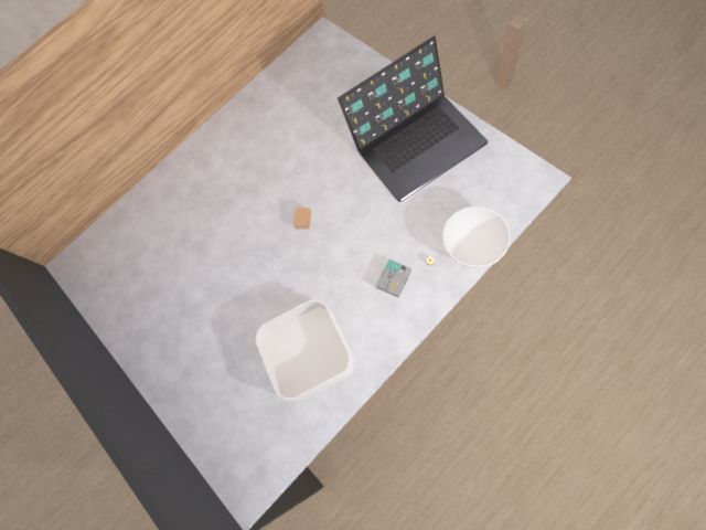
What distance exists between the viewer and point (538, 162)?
4.463 feet

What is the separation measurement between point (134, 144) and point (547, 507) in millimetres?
2113

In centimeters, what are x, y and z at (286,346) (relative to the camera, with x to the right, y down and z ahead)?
(-19.3, 23.5, 128.9)

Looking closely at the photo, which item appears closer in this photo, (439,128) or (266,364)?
(266,364)

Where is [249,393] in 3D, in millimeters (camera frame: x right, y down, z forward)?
(-292, 364, 1263)

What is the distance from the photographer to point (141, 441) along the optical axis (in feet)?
3.634

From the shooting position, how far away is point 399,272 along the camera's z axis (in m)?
1.284

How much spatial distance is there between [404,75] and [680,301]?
168.4cm

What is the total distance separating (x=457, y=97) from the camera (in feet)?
8.484

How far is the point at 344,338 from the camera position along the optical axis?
1271 mm

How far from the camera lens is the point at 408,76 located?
4.452 feet

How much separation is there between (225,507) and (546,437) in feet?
4.637

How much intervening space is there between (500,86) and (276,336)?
2.053 metres

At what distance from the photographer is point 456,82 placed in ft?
8.603

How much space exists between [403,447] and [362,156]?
1.323 metres

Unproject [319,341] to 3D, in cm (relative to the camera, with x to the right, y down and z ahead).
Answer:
(-9.7, 22.0, 127.8)

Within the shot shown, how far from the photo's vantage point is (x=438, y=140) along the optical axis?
142.4cm

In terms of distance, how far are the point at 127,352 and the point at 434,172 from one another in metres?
1.094

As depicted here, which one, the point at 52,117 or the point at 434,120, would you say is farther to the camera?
the point at 434,120

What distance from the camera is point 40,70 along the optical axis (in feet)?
3.686
